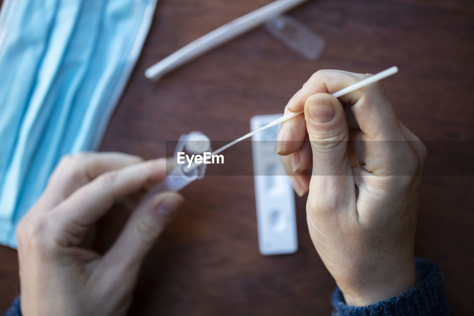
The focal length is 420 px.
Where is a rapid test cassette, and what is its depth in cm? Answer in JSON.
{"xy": [272, 192], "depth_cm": 21.1}
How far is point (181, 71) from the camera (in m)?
0.22
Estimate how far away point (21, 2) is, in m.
0.21
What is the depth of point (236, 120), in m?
0.21
